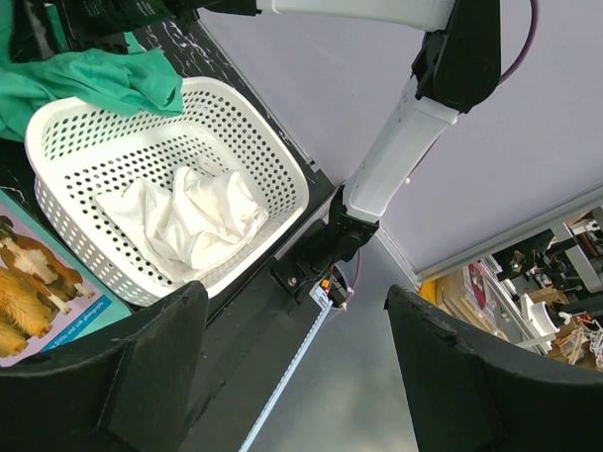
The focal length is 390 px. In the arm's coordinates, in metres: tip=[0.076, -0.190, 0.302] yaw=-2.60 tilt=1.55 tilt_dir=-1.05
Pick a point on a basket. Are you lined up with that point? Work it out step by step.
Basket: pixel (86, 150)
Spot straight below the gripper: (63, 423)
Gap right in the image ≈ -0.084 m, ignoring height (the point only appears right of the landing spot because of the viewpoint)
Gap up in the image ≈ 0.280 m
Image right, in the arm's axes = (cos(yaw), sin(yaw)) = (cos(-2.60), sin(-2.60)) = (-0.857, -0.516)
Image up, in the arm's axes = (-sin(yaw), cos(yaw)) = (0.516, -0.857)
Move = gap right * image right + gap up * image up = -0.084 * (-0.857, -0.516) + 0.280 * (0.516, -0.857) = (0.216, -0.197) m
Goal = tip + move = (0.076, -0.190) + (0.216, -0.197) = (0.292, -0.387) m
Length of the move = sqrt(0.216^2 + (-0.197)^2) = 0.292 m
Lined up (within 0.02 m)? 0.292 >= 0.02, so no
